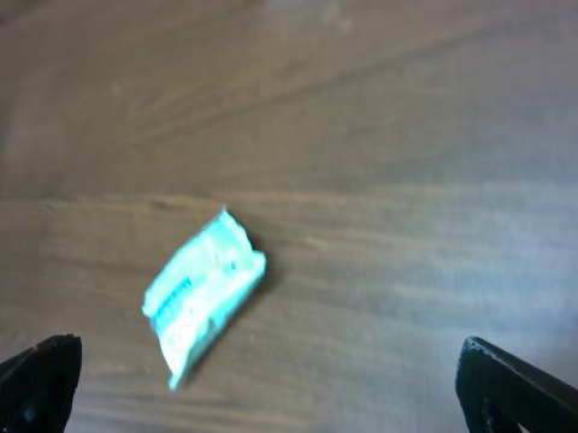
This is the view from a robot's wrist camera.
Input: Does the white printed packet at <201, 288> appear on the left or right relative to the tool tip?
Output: Looks like left.
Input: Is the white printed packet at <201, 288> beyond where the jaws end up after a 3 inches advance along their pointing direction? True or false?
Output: true
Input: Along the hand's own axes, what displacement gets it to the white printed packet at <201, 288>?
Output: The gripper should go 2.0 inches left, 4.1 inches down and 7.0 inches forward.
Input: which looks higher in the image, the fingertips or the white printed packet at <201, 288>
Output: The white printed packet at <201, 288> is higher in the image.
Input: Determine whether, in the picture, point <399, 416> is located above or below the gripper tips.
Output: Point <399, 416> appears below the gripper tips in the picture.
